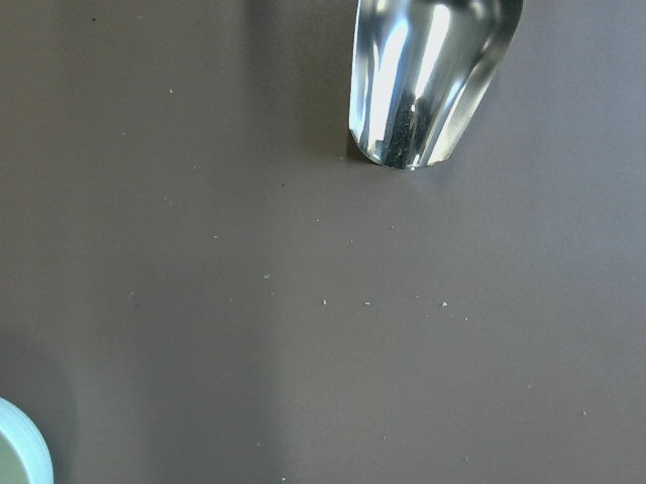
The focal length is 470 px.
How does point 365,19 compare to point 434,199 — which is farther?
point 434,199

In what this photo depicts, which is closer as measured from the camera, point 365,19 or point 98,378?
point 365,19

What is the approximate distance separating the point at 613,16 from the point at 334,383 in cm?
31.1

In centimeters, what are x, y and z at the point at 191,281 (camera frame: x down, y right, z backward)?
(2.8, -8.9, -31.1)

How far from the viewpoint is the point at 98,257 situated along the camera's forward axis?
31.0cm

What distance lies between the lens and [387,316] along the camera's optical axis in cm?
31.3

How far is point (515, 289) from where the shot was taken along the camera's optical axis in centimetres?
31.4

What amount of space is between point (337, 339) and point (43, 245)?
0.205 meters

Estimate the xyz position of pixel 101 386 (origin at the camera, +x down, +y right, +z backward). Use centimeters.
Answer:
(9.8, -14.9, -31.1)

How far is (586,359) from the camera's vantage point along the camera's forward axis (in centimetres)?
31.5

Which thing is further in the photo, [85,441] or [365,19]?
[85,441]

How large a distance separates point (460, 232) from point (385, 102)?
0.099 metres

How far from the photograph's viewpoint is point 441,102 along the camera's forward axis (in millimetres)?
295

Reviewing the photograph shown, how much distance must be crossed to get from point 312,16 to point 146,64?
114 mm

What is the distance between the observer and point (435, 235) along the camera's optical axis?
31.3 centimetres

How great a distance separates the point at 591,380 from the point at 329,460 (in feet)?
0.608

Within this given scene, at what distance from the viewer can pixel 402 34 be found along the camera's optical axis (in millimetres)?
293

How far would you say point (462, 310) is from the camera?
0.314 meters

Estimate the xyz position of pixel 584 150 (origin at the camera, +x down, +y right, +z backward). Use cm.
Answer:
(-6.0, 17.5, -31.3)

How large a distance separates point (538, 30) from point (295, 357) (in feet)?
0.896

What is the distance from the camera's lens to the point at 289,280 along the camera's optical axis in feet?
1.022
